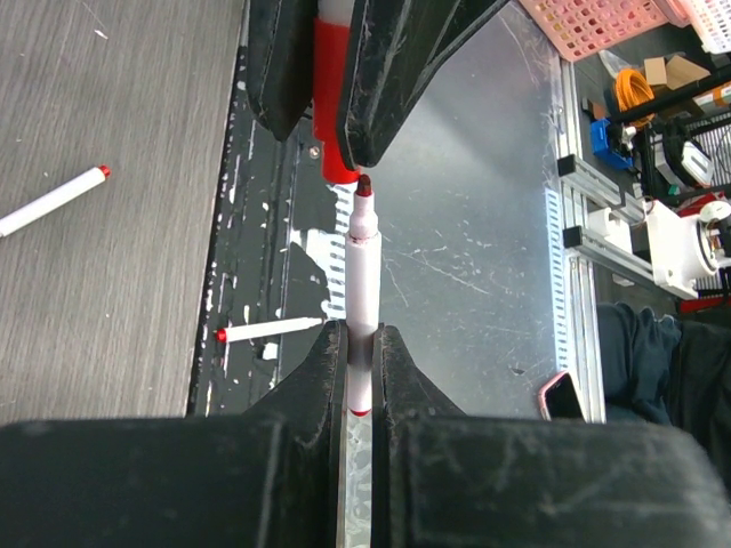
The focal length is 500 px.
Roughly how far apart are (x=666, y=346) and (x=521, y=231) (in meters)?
0.526

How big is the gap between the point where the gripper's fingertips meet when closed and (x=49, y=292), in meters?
0.226

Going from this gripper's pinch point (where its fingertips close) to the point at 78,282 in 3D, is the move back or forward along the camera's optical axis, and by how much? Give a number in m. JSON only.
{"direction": "forward", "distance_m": 0.147}

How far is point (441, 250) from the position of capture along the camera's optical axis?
522 millimetres

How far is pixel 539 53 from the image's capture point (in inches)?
30.55

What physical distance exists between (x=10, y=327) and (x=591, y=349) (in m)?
0.677

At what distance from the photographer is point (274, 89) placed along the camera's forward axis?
84mm

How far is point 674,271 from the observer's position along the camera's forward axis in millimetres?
851

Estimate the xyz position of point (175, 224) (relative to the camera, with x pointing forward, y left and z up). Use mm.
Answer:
(342, 132, 34)

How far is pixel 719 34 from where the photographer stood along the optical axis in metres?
0.717

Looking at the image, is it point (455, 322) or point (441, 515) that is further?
point (455, 322)

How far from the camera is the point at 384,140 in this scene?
8.9 centimetres

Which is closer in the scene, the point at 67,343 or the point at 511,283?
the point at 67,343

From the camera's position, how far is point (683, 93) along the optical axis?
3019 millimetres

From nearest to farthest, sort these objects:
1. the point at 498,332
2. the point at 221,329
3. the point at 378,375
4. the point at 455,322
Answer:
1. the point at 378,375
2. the point at 221,329
3. the point at 455,322
4. the point at 498,332

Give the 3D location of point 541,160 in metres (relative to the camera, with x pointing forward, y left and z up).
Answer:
(0.710, -0.254, 0.163)

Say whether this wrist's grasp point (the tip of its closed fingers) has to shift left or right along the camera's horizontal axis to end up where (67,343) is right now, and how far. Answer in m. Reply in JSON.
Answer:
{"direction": "left", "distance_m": 0.171}

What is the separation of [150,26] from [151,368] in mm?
246

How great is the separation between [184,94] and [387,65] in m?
0.336

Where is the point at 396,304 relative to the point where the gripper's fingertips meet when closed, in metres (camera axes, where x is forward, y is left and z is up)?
(0.315, -0.033, -0.010)

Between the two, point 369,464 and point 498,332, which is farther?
point 498,332

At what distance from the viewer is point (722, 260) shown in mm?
826

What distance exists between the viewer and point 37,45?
0.306 m

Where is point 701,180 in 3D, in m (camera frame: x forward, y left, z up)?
(3.328, -2.279, 0.630)

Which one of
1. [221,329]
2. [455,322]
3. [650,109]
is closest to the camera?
[221,329]

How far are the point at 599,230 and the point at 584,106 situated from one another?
2609 millimetres

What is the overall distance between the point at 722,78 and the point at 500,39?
10.039 feet
